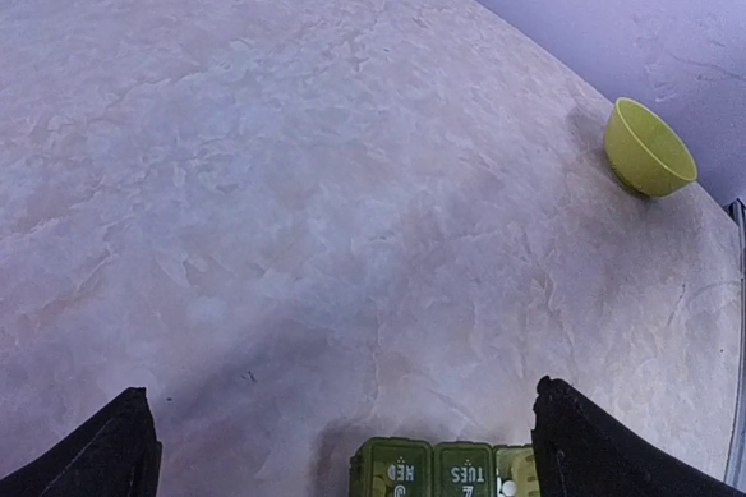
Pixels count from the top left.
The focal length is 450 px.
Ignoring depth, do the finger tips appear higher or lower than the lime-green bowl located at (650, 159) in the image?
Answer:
The finger tips are lower in the image.
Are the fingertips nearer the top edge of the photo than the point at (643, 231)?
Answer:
No.
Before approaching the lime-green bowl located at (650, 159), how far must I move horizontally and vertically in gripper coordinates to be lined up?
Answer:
To center the lime-green bowl located at (650, 159) on the tool axis, the gripper moves 27.4 cm right and 3.3 cm down.
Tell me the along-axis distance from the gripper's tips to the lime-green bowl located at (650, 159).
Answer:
24.6 cm in the pointing direction.
